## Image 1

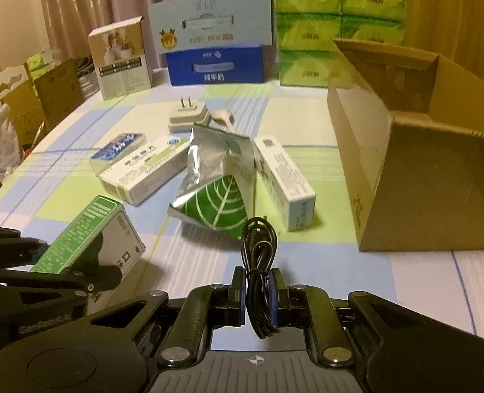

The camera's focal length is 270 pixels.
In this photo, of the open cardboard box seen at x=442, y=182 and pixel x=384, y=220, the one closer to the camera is the open cardboard box seen at x=442, y=182.
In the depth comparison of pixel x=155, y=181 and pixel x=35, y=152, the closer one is pixel x=155, y=181.
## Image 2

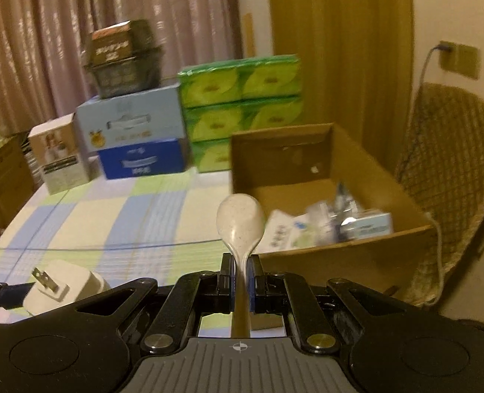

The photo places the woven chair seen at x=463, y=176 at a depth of 55.1 centimeters.
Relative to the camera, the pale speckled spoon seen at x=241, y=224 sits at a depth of 16.1 centimeters.
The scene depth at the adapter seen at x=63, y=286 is 16.4 centimeters.
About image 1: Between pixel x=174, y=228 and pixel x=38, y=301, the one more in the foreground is pixel x=38, y=301.
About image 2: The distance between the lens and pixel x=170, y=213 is 54.2 centimeters.
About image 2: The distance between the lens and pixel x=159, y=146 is 64.2 centimeters.
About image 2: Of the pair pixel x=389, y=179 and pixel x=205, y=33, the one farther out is pixel x=205, y=33.
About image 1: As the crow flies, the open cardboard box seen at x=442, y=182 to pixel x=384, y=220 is 5.8 centimeters.
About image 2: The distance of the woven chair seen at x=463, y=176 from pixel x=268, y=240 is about 59.9 centimeters.
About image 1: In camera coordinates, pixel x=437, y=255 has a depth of 21.3 centimeters.
